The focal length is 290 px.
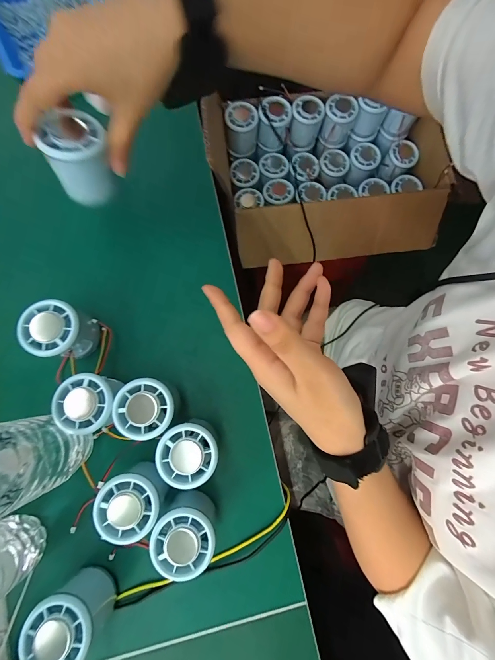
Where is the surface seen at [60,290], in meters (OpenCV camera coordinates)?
(-0.254, -0.053, 0.389)

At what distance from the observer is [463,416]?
216mm

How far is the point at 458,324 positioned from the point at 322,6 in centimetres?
26.5

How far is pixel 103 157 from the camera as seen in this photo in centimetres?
26.1

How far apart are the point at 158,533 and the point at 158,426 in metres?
0.091

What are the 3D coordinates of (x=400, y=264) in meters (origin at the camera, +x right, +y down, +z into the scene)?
(0.289, -0.124, 0.539)

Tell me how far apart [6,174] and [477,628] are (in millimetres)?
628

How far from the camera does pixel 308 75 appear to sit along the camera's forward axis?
0.874 feet

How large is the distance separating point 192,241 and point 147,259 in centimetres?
7.4

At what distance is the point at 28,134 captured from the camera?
0.768ft

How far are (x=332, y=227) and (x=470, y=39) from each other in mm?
331

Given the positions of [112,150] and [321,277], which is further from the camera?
[112,150]

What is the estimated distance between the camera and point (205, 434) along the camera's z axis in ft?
0.898

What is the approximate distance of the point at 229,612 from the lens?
0.298m

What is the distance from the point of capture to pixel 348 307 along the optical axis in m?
0.511

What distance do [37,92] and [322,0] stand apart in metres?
0.223

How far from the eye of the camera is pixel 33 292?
1.219 feet

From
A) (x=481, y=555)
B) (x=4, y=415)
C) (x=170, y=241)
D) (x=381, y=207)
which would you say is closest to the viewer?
(x=481, y=555)

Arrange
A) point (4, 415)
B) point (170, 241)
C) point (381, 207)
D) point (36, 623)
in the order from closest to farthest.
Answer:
point (36, 623) < point (4, 415) < point (170, 241) < point (381, 207)

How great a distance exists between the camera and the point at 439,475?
0.715 feet

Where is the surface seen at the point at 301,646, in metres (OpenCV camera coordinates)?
(0.065, 0.379, 0.343)

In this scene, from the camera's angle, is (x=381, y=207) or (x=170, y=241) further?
(x=381, y=207)
